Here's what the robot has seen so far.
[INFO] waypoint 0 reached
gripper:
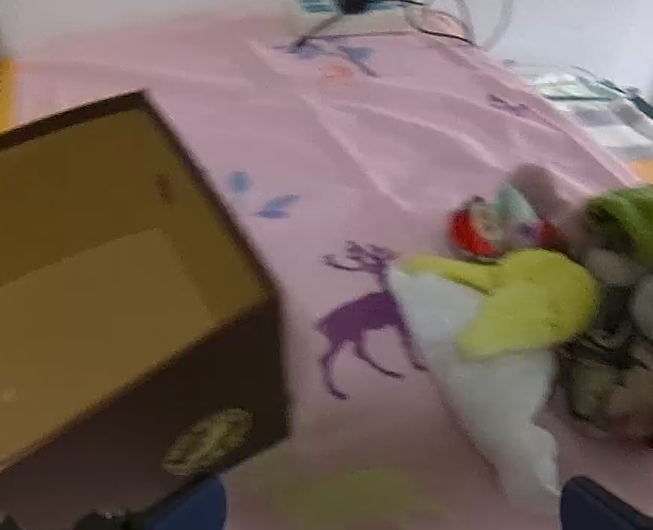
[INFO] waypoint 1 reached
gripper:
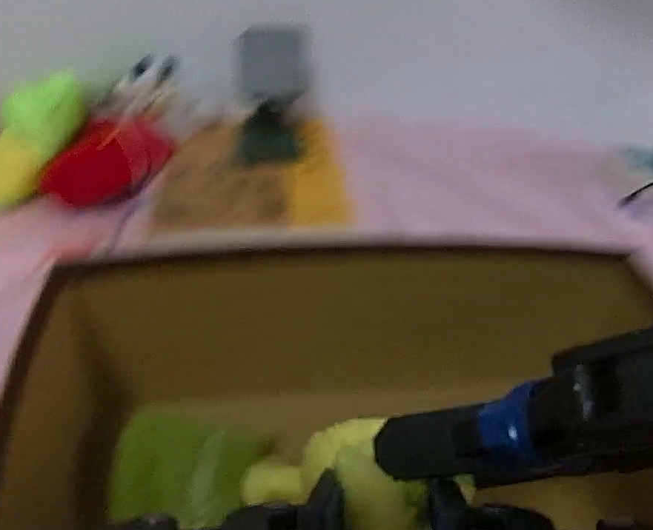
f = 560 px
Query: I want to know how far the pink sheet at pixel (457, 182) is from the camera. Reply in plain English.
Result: The camera is 554 millimeters from the pink sheet at pixel (457, 182).
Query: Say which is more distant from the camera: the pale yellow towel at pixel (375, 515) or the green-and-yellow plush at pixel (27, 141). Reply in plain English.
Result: It's the green-and-yellow plush.
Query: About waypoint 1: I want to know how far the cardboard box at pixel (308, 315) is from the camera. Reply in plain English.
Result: 281 millimeters from the camera.
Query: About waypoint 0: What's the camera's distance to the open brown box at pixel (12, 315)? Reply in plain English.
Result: Its depth is about 323 millimeters.
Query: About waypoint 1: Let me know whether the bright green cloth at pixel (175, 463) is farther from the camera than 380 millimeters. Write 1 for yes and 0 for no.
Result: 0
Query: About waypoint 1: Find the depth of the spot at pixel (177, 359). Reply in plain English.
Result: I'd say 285 millimeters.
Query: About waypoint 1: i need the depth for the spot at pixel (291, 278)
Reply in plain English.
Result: The depth is 265 millimeters.
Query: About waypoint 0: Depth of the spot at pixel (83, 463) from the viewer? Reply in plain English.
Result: I'd estimate 184 millimeters.
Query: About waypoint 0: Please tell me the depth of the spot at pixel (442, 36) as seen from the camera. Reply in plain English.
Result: The spot at pixel (442, 36) sits about 689 millimeters away.
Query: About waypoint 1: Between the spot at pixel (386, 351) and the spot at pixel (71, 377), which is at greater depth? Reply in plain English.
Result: The spot at pixel (386, 351), it's more distant.
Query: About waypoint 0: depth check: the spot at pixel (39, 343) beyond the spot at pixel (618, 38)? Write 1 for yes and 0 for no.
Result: 0
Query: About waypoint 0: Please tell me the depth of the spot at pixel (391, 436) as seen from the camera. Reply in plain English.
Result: The camera is 280 millimeters from the spot at pixel (391, 436).
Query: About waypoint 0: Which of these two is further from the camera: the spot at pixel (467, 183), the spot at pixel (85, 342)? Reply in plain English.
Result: The spot at pixel (467, 183), I'd say.
